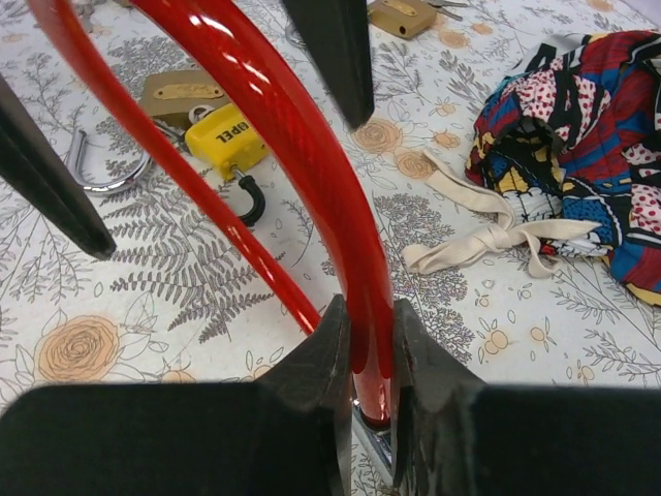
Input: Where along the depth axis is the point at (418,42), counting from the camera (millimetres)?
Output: Roughly 412 millimetres.
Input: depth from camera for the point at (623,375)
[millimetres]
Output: Close to 235 millimetres.
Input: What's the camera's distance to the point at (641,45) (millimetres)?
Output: 245 millimetres or so.
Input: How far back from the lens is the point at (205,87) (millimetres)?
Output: It's 340 millimetres away.
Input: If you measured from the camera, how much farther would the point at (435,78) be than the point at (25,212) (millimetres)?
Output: It's 88 millimetres farther away.
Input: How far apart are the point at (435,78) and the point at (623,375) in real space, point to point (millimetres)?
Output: Estimated: 276 millimetres.
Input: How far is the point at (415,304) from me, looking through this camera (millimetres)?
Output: That's 261 millimetres.
